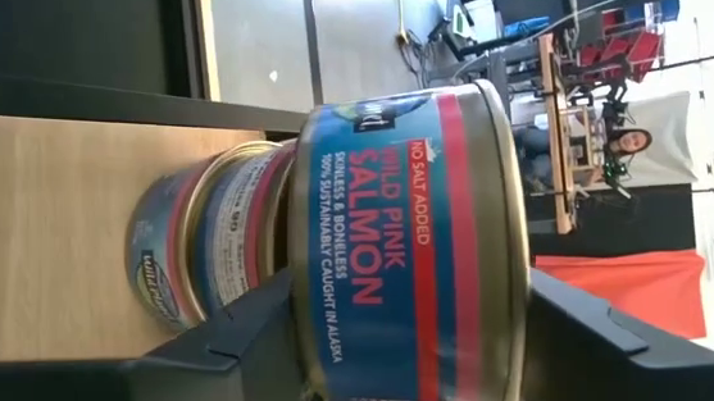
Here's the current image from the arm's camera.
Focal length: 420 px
The straight-line distance between the smaller blue tin at column 195, row 247 and the blue-and-red salmon tin at column 399, row 253 is 8.4 centimeters.
distance from point column 419, row 396 to point column 460, row 390 is roughly 0.9 centimeters
Between the smaller blue tin at column 195, row 247 and the blue-and-red salmon tin at column 399, row 253, the more distant from the lens is the smaller blue tin.
Point column 460, row 390 is at a depth of 8.5 centimeters.
Looking at point column 518, row 118 and point column 217, row 21, the camera sits closer to point column 217, row 21.
The distance between the camera and point column 546, row 132 comes out to 297.4 centimeters.
Point column 419, row 396 sits 8.7 centimeters from the camera.
A string stretched from point column 383, row 294 to point column 217, row 21 would measure 156.6 centimeters.
